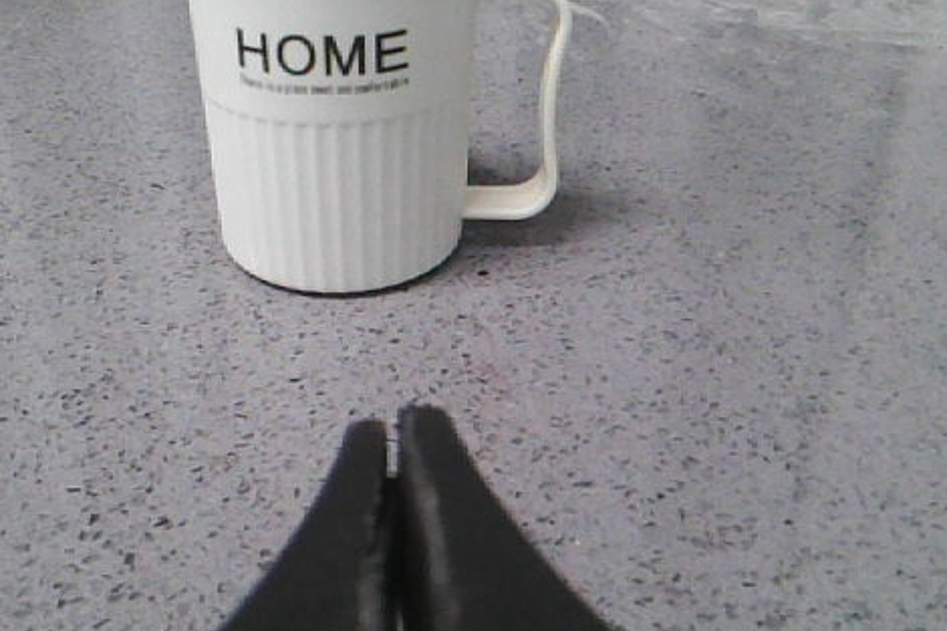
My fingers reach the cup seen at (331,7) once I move 1.3 centimetres to the left, 3.7 centimetres up and 13.1 centimetres forward.
